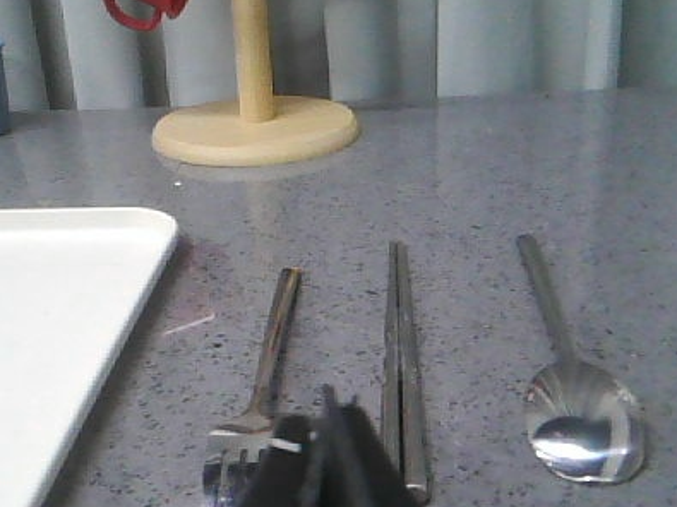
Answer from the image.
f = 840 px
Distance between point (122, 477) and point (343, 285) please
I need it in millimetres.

146mm

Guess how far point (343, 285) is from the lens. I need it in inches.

14.9in

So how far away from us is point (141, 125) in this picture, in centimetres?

64.8cm

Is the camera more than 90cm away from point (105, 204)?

nope

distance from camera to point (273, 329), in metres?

0.337m

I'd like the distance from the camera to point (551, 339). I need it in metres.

0.329m

